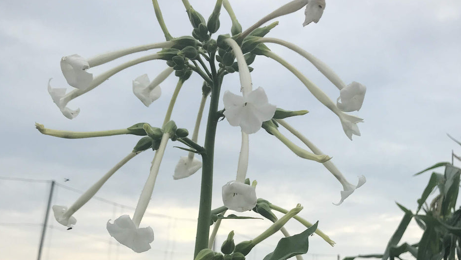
| point-to-point distance the point at (238, 115)–the point at (219, 47) (mm) | 70 |
| range to the drooping flower seen at (248, 110) (mm) | 448 |
| the point at (145, 141) to the drooping flower seen at (248, 110) straight line (mm) | 75 |
| the point at (145, 141) camera depth (mm) | 481 |
